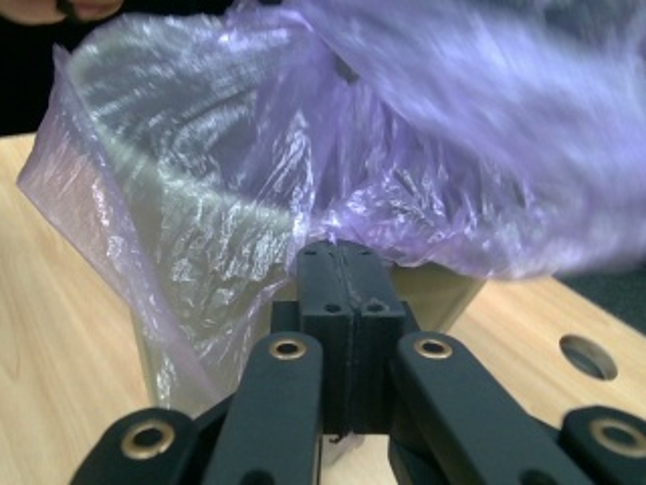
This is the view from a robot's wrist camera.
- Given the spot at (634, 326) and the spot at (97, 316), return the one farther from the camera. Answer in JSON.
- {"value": "spot at (634, 326)"}
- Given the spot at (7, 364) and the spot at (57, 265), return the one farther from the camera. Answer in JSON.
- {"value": "spot at (57, 265)"}
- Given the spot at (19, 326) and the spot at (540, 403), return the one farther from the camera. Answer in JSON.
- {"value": "spot at (540, 403)"}
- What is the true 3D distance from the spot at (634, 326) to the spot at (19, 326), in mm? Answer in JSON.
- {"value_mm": 1812}
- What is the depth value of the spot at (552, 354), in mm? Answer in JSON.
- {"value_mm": 396}
